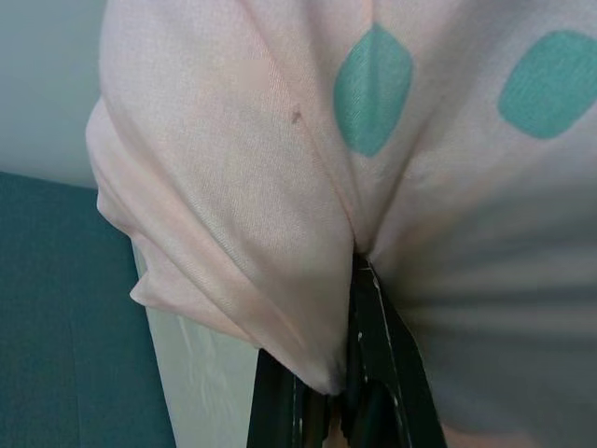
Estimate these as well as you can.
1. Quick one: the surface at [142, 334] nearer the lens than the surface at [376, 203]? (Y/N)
N.
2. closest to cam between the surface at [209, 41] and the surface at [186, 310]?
The surface at [209, 41].
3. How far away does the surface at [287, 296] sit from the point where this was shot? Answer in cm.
Approximately 6.5 cm.
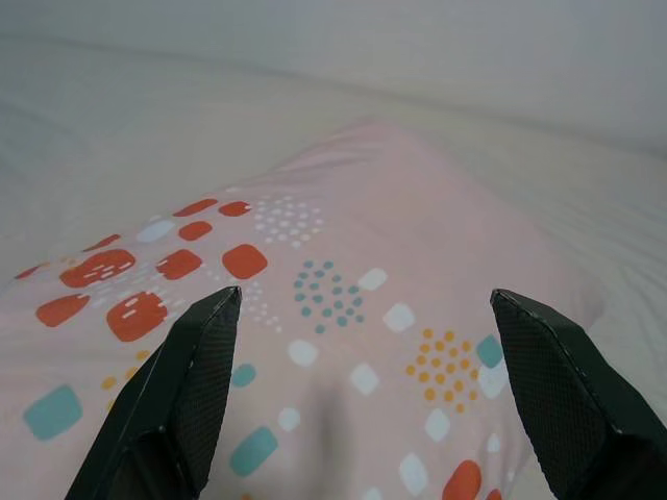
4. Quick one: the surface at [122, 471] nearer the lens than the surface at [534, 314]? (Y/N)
Y.
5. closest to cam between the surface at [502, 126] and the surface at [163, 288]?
The surface at [163, 288].
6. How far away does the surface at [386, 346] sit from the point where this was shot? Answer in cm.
Approximately 28.4 cm.
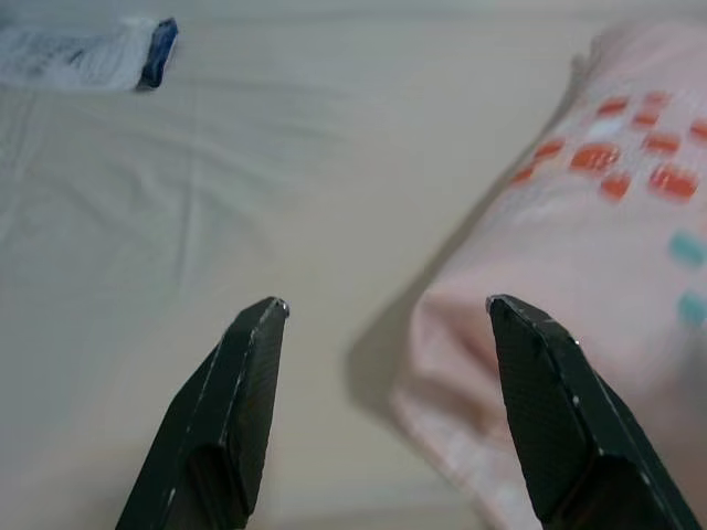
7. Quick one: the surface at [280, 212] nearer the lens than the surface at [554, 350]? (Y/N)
N.
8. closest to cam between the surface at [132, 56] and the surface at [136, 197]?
The surface at [136, 197].
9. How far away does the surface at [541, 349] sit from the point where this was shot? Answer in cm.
Approximately 8.3 cm.
